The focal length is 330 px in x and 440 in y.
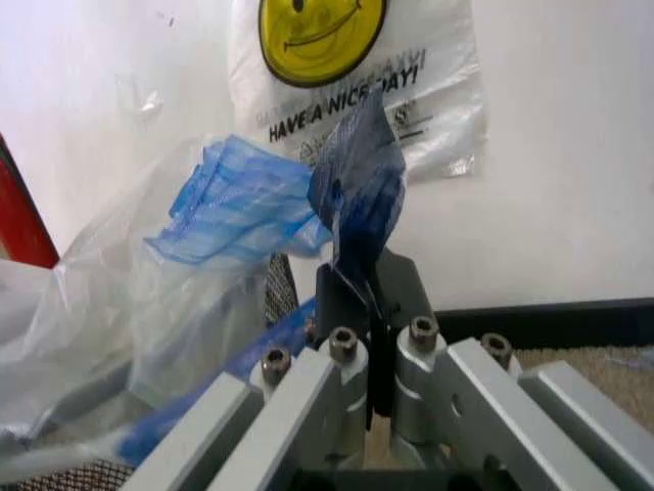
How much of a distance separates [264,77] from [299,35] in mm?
64

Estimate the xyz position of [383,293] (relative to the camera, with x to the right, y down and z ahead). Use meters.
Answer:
(0.019, 0.011, 0.107)

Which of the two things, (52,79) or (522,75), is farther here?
(52,79)

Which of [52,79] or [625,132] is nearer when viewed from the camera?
[625,132]

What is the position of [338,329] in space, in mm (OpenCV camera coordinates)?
(4, 17, 93)

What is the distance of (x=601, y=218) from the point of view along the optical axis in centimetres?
38.0

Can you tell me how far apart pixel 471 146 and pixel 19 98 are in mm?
844

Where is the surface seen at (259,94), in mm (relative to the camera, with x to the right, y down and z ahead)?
(-87, -152, 445)

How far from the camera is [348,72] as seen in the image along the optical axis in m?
0.409

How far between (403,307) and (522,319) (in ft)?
1.383

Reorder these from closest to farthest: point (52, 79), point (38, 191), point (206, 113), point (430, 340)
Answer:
point (430, 340) < point (206, 113) < point (52, 79) < point (38, 191)

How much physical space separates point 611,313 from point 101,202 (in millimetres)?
866

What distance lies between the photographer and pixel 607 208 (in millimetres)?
375

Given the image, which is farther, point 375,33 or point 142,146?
point 142,146

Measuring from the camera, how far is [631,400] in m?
0.360

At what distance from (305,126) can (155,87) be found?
0.921 feet

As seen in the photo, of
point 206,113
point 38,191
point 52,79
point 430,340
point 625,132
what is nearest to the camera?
point 430,340

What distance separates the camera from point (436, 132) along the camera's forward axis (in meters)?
0.409

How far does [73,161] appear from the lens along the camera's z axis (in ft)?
2.200

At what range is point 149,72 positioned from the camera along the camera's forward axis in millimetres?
533

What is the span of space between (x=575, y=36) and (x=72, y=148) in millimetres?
829

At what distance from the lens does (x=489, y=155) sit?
15.71 inches

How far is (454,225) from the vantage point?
441 mm
